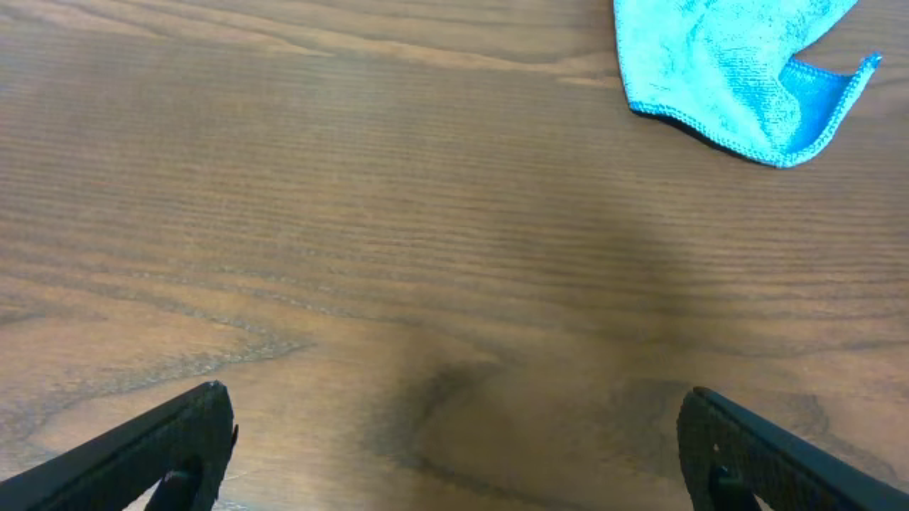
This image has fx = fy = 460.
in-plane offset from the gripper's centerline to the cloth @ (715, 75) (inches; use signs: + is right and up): +6, +2
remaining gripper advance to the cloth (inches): 9
